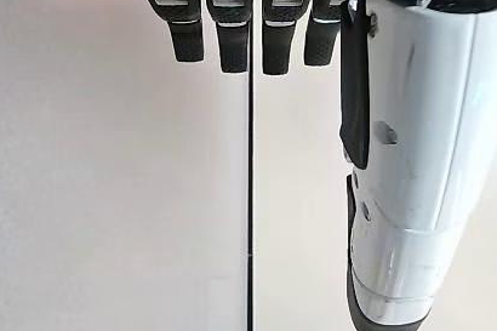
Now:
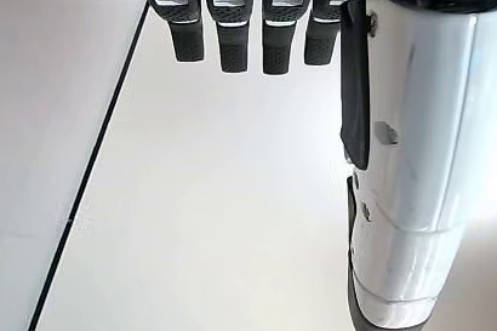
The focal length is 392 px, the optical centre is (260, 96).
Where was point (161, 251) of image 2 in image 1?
[341, 268]
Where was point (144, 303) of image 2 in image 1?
[341, 321]
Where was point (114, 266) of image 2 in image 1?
[301, 290]
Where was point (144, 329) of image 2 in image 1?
out of view
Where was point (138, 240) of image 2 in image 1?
[315, 262]
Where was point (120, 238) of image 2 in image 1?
[298, 263]
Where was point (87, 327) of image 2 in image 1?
out of view
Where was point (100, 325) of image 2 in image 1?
out of view
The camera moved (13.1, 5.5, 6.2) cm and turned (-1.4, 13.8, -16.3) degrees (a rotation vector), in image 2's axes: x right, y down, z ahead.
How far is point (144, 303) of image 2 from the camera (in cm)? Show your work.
In image 1: (341, 321)
Lens distortion: small
With the camera's turn undone = (341, 321) rotated by (1.4, -13.8, 16.3) degrees = (182, 308)
Shift in x = 182 - 144 = 38 px
Pixels from centre = 182 - 260 = -78 px
Depth = (focal length * move right - pixels from centre * move ahead) / shift = (392 * 13.1 - (-78) * 6.2) / 38 = (5135.2 - (-483.6)) / 38 = 5618.8 / 38 = 147.9 cm
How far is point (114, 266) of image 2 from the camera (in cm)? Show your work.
In image 1: (301, 290)
Lens distortion: small
With the camera's turn undone = (301, 290) rotated by (1.4, -13.8, 16.3) degrees = (152, 272)
Shift in x = 152 - 114 = 38 px
Pixels from centre = 152 - 260 = -108 px
Depth = (focal length * move right - pixels from centre * move ahead) / shift = (392 * 13.1 - (-108) * 6.2) / 38 = (5135.2 - (-669.6)) / 38 = 5804.8 / 38 = 152.8 cm
